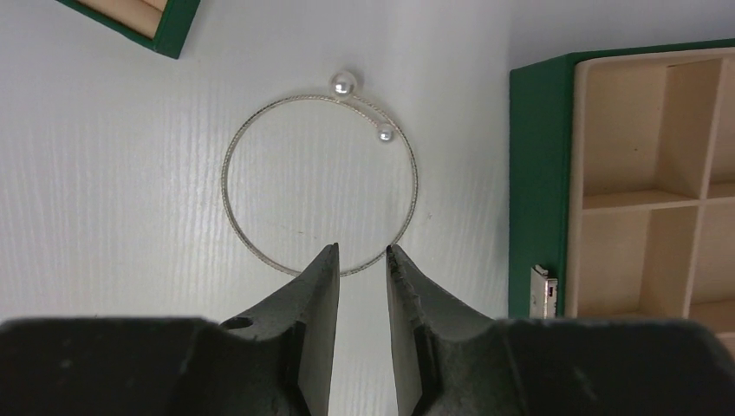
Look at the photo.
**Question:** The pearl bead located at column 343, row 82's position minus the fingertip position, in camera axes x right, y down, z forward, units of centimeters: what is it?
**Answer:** -1.0, -8.3, 4.5

